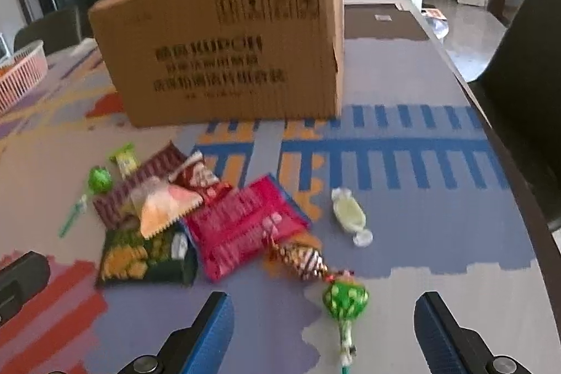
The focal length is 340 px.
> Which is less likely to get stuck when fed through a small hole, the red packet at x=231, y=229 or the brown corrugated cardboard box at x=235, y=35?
the red packet
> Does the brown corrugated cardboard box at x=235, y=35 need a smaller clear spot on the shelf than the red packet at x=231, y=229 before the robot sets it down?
no
